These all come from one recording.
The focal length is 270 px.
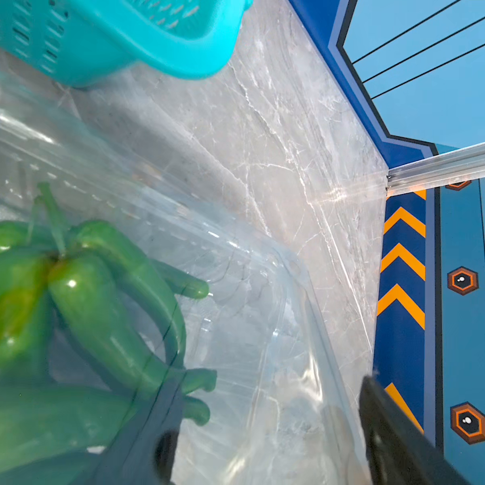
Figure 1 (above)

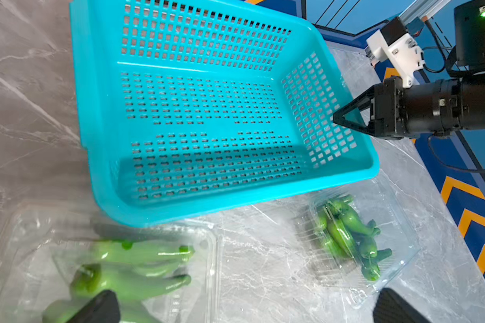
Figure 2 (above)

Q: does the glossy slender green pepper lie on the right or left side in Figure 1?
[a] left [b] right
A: a
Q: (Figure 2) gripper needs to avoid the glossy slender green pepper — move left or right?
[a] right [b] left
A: a
